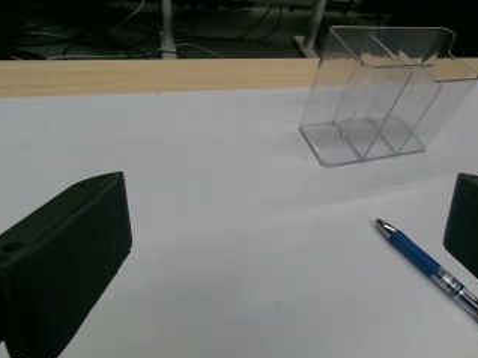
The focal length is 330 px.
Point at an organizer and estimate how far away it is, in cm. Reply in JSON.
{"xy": [387, 98], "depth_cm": 25.1}
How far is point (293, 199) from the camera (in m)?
0.266
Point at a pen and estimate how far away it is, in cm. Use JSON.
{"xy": [459, 292], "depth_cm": 22.7}
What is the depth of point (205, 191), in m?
0.257
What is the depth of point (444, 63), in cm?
29.9
